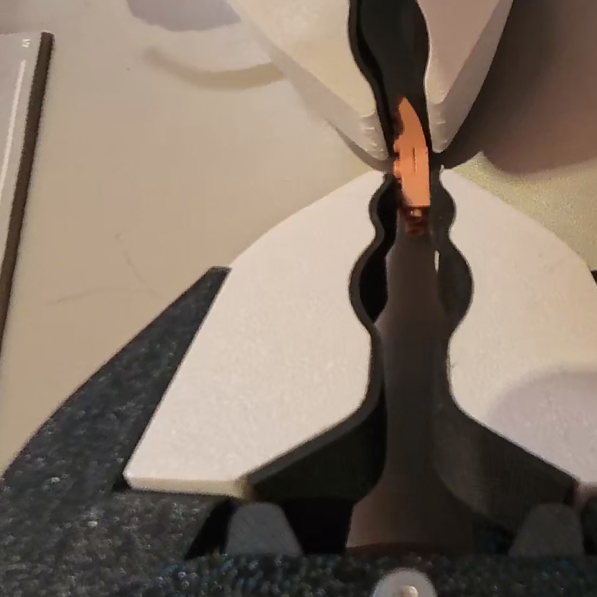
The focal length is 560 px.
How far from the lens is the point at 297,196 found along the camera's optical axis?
6.32 inches

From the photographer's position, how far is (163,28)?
183 millimetres

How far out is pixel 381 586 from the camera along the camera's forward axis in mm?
54

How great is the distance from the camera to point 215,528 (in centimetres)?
6.7

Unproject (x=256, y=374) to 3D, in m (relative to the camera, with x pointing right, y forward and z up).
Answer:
(-0.005, 0.080, -0.009)

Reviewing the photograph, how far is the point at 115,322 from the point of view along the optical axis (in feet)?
0.586

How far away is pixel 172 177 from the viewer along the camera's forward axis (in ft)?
0.579

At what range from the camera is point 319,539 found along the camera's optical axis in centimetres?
14.8

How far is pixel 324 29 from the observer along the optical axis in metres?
0.113

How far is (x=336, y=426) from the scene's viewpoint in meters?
0.072
